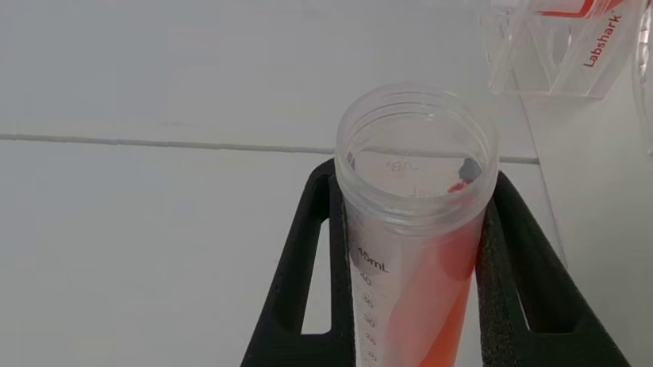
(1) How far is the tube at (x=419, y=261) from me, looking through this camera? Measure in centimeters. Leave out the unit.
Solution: 11
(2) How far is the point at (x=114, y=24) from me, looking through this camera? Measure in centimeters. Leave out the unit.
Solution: 45
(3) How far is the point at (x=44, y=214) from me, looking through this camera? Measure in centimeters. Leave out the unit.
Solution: 35
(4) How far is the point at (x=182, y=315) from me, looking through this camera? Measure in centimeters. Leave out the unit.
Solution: 32
